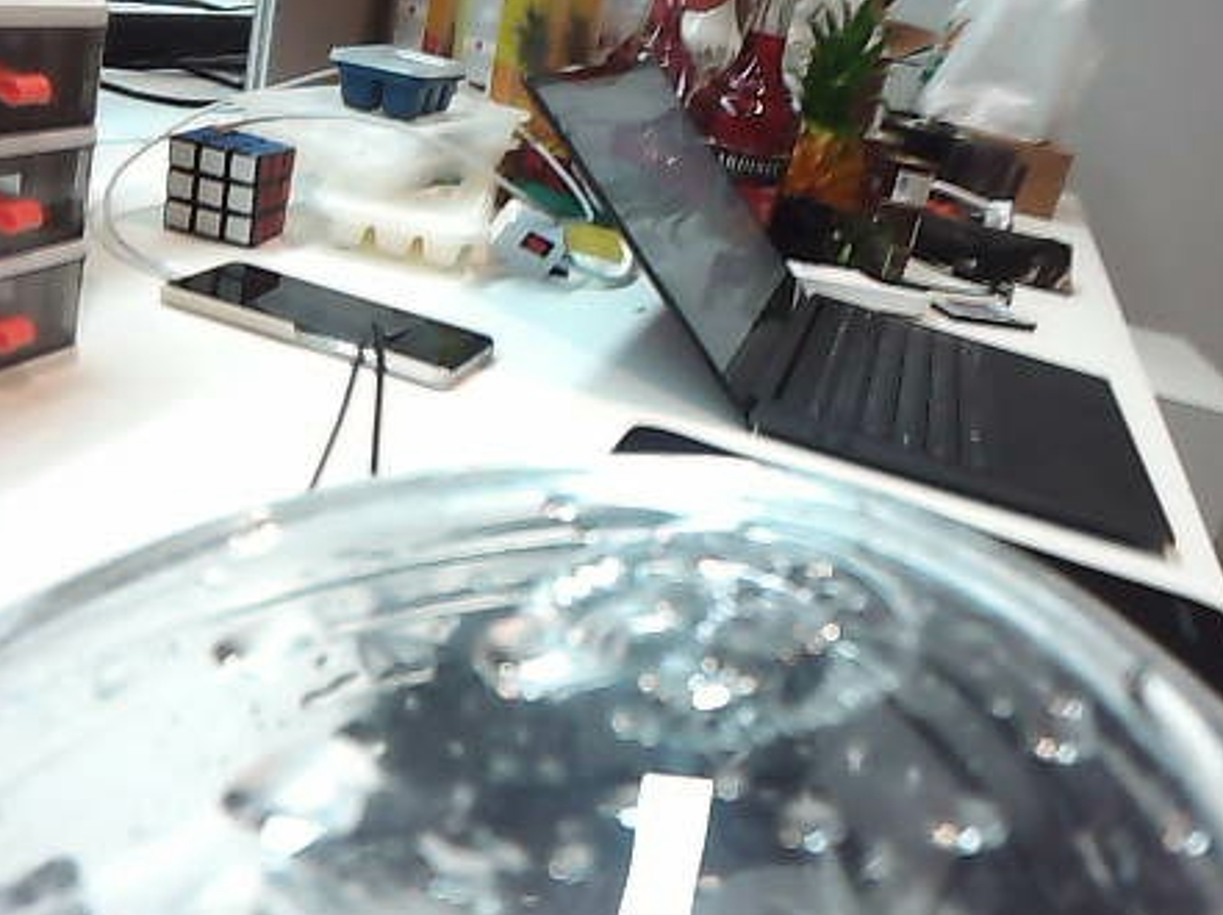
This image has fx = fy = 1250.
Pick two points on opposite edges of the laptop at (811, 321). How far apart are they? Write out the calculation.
Real size ≈ 34.0 cm
Edge pixels: (575, 158), (1131, 544)
Apparent size = √((1131 − 575)² + (544 − 158)²) = 677 px
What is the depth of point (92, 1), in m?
0.506
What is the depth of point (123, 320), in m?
0.623
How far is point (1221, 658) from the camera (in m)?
0.530
